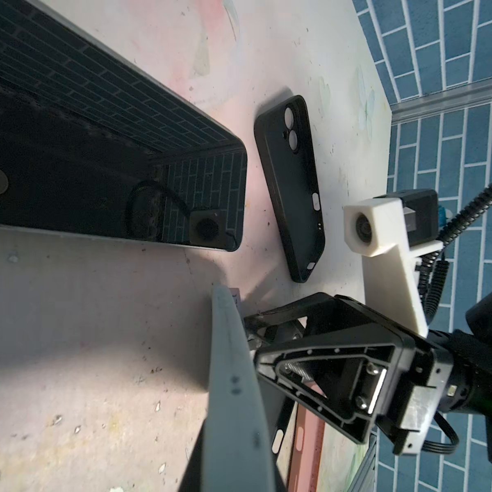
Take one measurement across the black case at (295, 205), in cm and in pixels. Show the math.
Actual size: about 15.3 cm
Edges: (277, 105), (309, 275)
Size in pixels = sqrt((309 - 277)^2 + (275 - 105)^2) = 173 px
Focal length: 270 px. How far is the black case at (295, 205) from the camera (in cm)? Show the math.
Depth = focal length * actual size / size in pixels = 270 * 15.3 / 173 = 23.9 cm
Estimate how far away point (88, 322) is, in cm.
12.3
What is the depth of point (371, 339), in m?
0.15
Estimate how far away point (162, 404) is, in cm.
15.8
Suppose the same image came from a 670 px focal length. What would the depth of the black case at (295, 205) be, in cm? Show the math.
Depth = focal length * actual size / size in pixels = 670 * 15.3 / 173 = 59.3 cm
